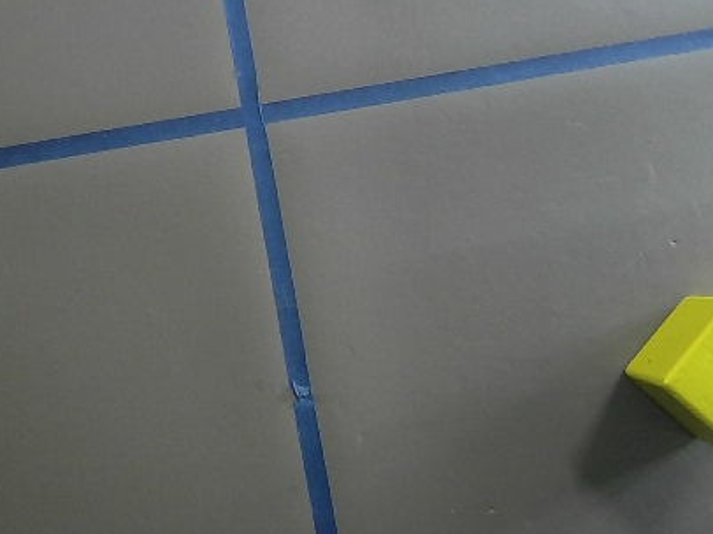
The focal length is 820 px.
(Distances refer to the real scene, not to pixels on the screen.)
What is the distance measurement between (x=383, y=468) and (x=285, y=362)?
0.067 metres

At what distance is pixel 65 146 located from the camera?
388 millimetres

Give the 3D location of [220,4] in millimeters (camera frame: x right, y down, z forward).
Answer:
(-66, -128, 395)

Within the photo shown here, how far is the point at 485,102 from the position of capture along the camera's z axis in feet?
1.301

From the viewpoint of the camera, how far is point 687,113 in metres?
0.400

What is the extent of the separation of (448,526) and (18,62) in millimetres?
299

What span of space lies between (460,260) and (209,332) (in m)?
0.124

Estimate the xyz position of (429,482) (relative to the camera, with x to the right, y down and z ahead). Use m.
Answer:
(0.034, 0.100, 0.384)

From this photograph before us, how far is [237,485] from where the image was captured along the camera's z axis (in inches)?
15.01

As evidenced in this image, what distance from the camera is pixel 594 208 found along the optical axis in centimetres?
39.5

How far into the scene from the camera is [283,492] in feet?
1.252

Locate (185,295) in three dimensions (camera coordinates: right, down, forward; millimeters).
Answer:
(-80, 14, 386)

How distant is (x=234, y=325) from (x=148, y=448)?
68 millimetres

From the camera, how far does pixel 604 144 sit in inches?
15.64

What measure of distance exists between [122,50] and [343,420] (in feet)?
0.677

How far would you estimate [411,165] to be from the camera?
1.290ft

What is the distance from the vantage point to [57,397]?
1.250ft
